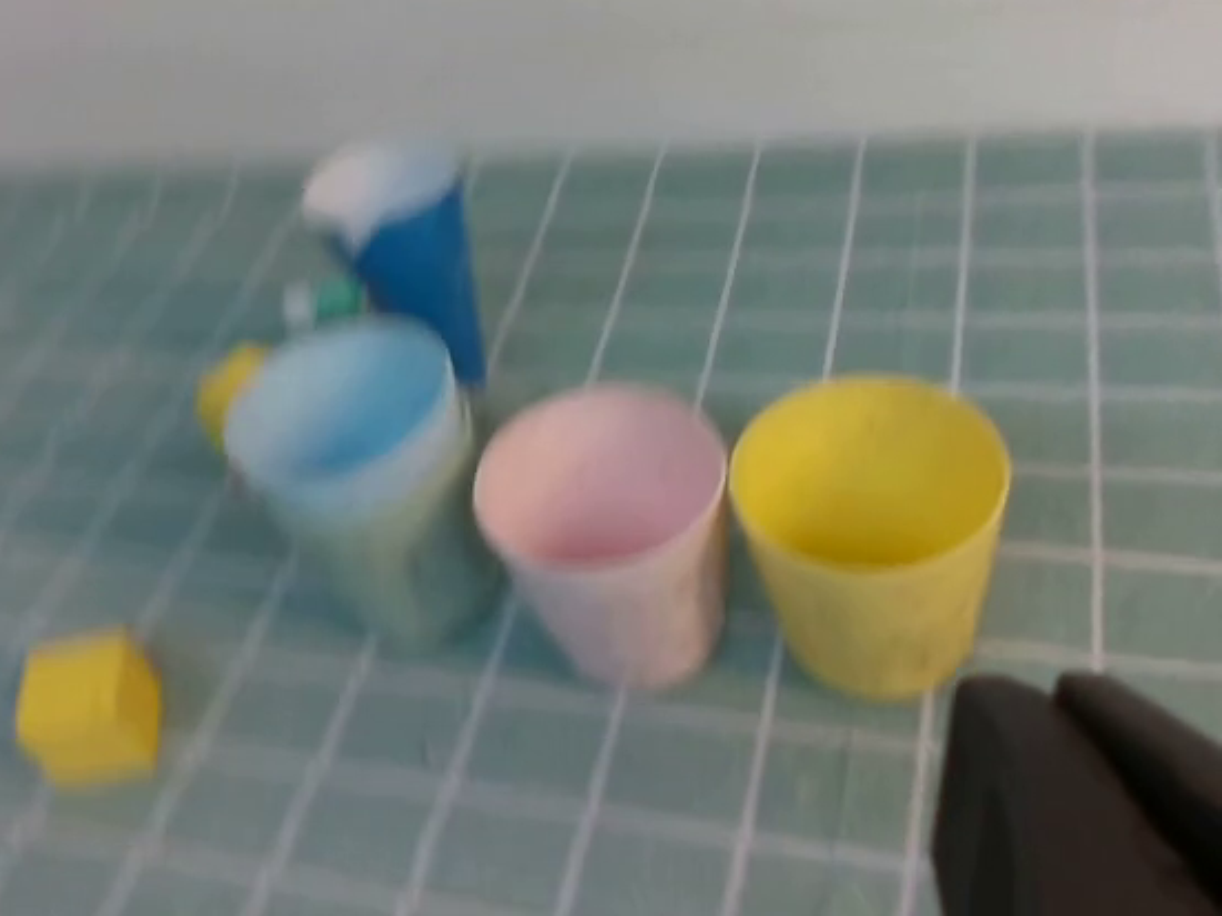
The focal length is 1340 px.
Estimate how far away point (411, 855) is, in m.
0.412
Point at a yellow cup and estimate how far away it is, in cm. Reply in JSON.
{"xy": [874, 526], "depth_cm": 43.4}
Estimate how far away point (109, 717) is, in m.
0.440
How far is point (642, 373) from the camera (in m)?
0.532
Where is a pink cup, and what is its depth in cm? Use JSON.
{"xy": [602, 526], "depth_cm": 45.1}
